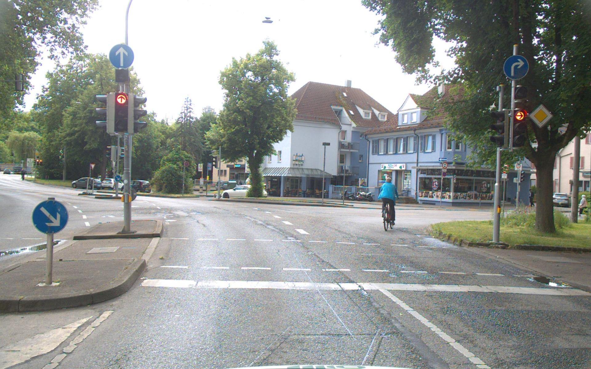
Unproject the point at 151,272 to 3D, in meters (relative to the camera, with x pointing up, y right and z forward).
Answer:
(-1.37, -2.36, 7.88)

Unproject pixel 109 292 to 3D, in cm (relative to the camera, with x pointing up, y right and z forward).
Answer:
(-129, -232, 603)

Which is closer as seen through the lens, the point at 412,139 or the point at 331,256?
the point at 331,256

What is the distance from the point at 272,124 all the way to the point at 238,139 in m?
4.24

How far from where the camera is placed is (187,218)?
19.2m

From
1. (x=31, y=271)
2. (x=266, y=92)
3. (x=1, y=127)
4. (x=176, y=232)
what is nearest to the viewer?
(x=31, y=271)

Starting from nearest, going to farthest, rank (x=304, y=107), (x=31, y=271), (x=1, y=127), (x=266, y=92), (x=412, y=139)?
(x=31, y=271), (x=266, y=92), (x=1, y=127), (x=412, y=139), (x=304, y=107)

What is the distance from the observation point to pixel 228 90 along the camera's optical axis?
37294 millimetres

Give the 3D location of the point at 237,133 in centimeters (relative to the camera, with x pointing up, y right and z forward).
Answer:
(375, -509, 4050)

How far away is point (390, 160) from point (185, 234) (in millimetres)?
42817

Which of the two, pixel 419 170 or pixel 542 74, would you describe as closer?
pixel 542 74

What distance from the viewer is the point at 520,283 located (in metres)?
8.11

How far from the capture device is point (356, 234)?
15.2 metres

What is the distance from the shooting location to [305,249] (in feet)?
36.5

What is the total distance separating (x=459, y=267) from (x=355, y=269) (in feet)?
7.39

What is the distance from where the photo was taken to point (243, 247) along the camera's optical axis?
437 inches

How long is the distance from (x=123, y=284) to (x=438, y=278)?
4907mm

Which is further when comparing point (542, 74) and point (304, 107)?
point (304, 107)

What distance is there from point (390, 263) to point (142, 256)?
469cm

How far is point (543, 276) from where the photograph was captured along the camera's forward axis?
28.8ft

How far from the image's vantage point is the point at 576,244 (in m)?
13.6

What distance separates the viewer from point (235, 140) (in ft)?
131

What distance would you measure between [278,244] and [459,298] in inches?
230
